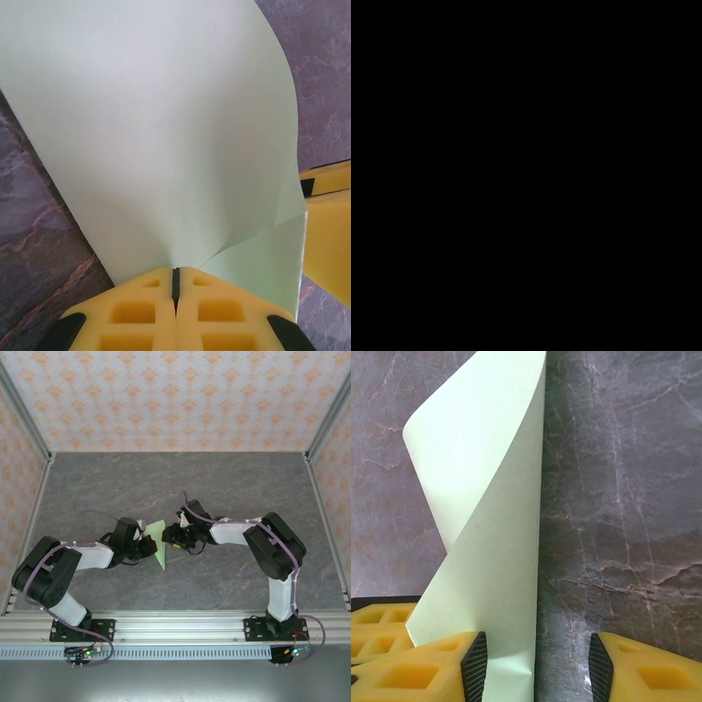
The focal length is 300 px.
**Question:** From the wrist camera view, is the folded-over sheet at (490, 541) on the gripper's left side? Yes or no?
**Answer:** yes

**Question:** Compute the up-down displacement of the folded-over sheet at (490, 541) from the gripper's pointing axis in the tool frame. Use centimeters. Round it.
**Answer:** In the end effector frame, the vertical misalignment between the approach axis and the folded-over sheet at (490, 541) is 3 cm up.

